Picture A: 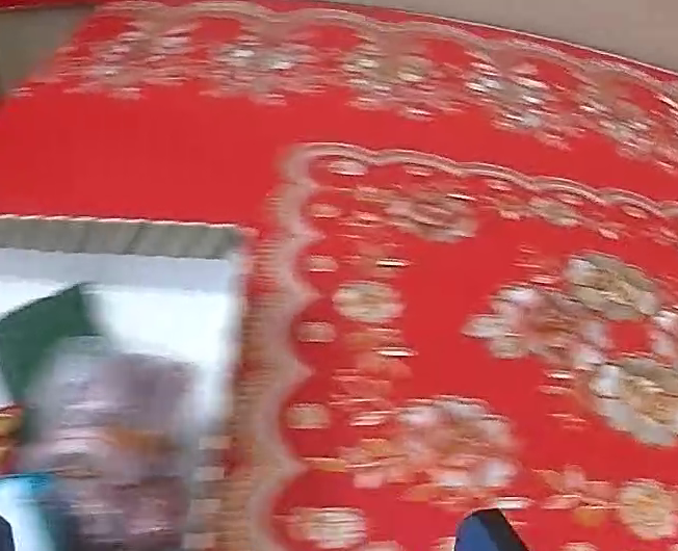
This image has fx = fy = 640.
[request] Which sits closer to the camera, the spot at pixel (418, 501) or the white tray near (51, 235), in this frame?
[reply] the spot at pixel (418, 501)
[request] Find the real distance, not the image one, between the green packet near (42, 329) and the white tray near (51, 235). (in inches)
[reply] 1.7 inches
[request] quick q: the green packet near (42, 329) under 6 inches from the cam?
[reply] no
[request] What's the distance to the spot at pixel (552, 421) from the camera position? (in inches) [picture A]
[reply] 10.0 inches
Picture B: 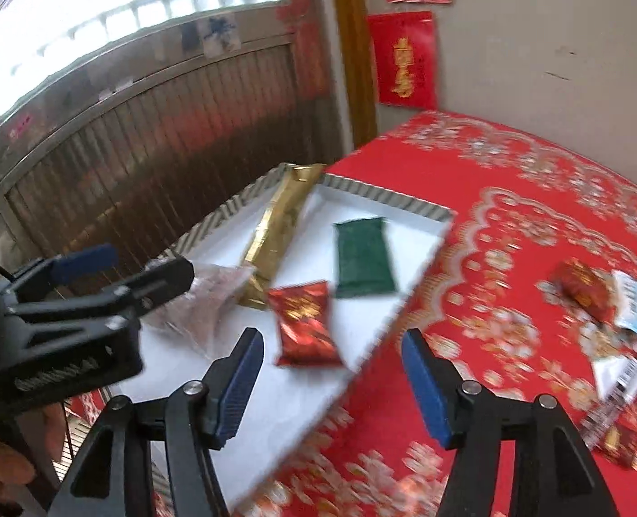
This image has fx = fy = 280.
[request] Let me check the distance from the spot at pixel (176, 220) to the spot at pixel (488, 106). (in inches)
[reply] 27.4 inches
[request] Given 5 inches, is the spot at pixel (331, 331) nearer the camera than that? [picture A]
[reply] no
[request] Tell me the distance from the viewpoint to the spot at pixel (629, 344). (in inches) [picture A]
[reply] 11.7 inches
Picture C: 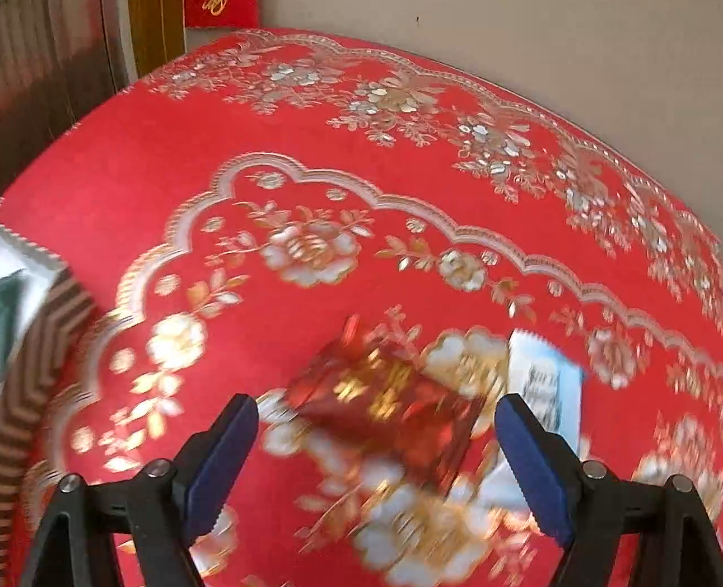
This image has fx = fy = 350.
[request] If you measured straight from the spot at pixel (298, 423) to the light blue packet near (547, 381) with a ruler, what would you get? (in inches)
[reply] 4.6 inches
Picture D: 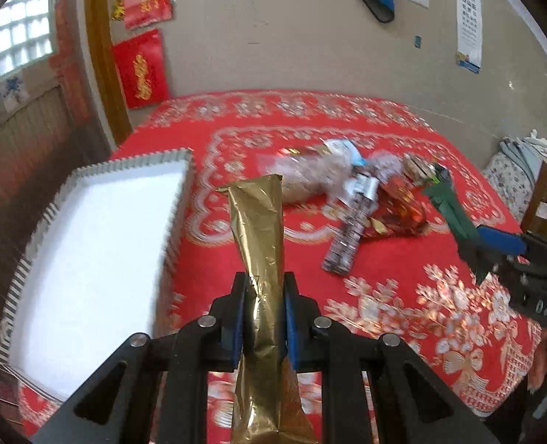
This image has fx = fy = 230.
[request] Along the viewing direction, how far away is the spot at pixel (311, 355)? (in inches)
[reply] 2.6 inches
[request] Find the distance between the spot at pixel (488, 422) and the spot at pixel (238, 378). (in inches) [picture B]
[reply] 3.2 inches
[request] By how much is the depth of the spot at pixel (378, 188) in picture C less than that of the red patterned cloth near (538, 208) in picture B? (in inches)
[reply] 2.2 inches
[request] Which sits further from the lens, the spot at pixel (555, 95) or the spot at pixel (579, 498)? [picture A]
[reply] the spot at pixel (555, 95)
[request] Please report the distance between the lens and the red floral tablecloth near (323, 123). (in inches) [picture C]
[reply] 9.7 inches
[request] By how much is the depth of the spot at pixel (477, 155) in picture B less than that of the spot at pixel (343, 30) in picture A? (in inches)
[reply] 7.2 inches
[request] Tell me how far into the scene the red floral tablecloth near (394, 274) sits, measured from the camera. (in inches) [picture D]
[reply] 8.1 inches
